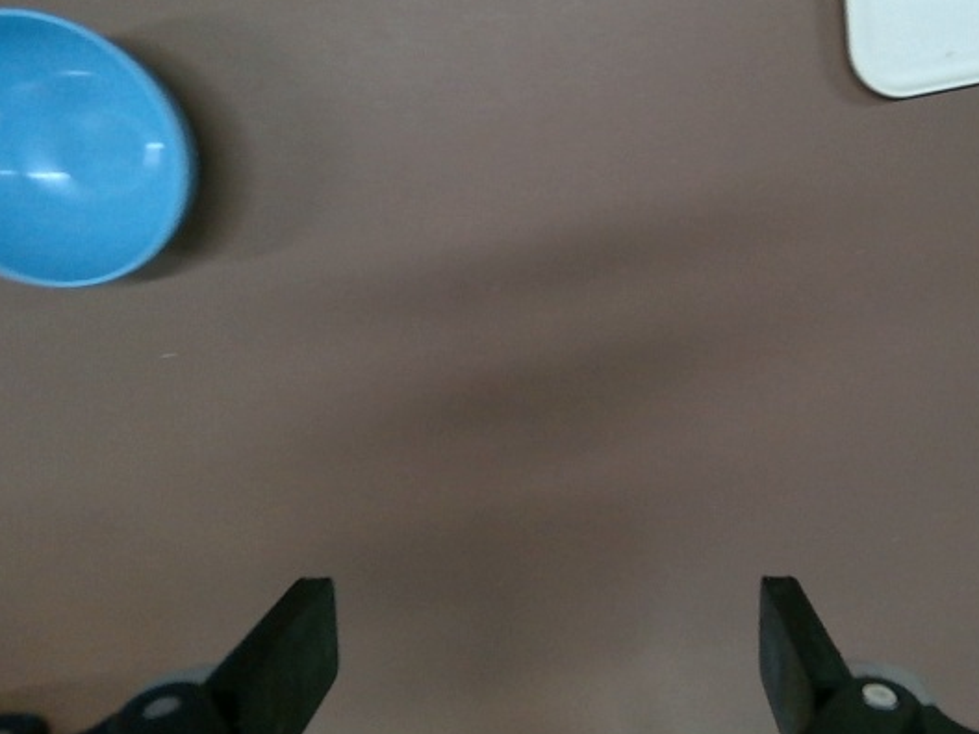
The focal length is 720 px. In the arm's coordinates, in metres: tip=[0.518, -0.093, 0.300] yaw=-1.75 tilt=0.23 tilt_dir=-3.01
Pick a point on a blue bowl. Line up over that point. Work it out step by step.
Blue bowl: at (93, 141)
Where the gripper would land: (543, 275)
Offset right in the image ≈ -0.245 m
Offset up in the image ≈ 0.089 m
Image right, in the arm's axes = (cos(yaw), sin(yaw)) = (cos(-1.75), sin(-1.75)) = (-0.178, -0.984)
Image up, in the arm's axes = (-sin(yaw), cos(yaw)) = (0.984, -0.178)
Move = offset right · image right + offset up · image up = -0.245 · (-0.178, -0.984) + 0.089 · (0.984, -0.178) = (0.131, 0.225) m
New position = tip + move = (0.518, -0.093) + (0.131, 0.225) = (0.649, 0.132) m
Distance to move = √(0.131² + 0.225²) = 0.260 m
Already lined up (within 0.02 m)? 0.260 ≥ 0.02, so no
